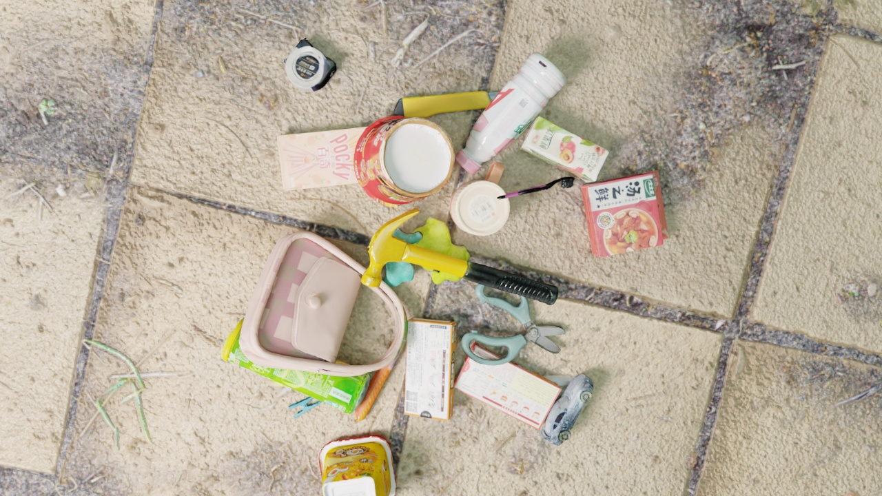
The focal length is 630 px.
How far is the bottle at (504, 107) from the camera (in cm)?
94.3
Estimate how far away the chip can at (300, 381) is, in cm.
96.6
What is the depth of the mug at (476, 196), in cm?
93.7
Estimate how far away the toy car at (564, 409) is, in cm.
99.6
